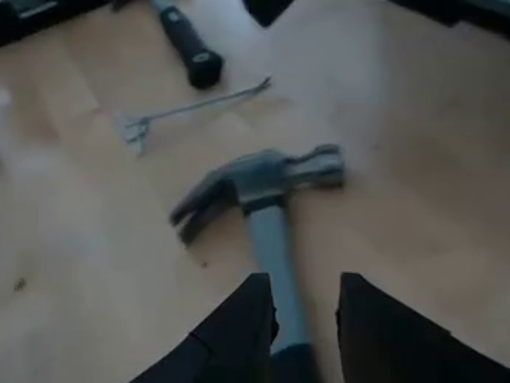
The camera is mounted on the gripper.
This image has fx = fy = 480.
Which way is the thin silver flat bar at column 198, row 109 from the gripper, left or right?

Left

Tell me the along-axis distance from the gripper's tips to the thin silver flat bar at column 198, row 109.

~29.5 centimetres

